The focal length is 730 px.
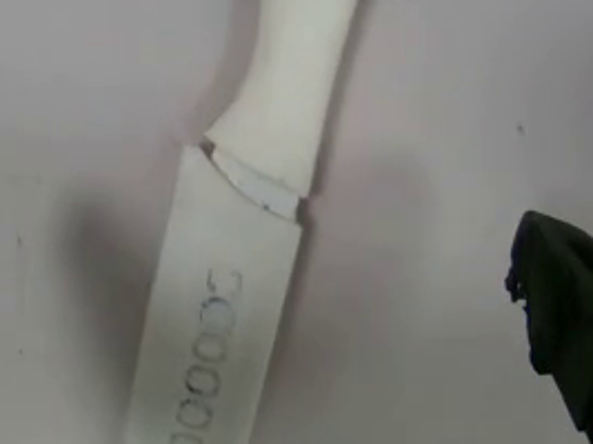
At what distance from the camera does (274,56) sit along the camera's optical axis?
0.440 feet

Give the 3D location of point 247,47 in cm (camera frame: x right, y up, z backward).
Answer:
(-1.0, 3.4, -14.2)

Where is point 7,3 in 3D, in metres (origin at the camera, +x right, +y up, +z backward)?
(-0.059, 0.045, -0.141)

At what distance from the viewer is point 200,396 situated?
0.462 feet

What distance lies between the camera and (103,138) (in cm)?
14.2

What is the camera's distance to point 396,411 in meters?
0.145

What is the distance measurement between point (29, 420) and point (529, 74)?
4.74 inches

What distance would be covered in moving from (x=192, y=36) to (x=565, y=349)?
0.286 feet

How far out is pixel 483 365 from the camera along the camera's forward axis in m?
0.145

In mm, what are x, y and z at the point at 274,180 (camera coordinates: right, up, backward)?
(-5, 8, -140)

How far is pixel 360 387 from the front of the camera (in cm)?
14.4

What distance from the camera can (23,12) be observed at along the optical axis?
141mm

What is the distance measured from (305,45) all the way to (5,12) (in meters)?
0.061

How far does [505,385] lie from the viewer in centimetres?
14.6

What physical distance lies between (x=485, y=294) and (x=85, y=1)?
98mm

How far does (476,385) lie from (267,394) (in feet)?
0.133

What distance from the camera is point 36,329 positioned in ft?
0.465

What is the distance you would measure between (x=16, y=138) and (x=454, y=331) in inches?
3.75
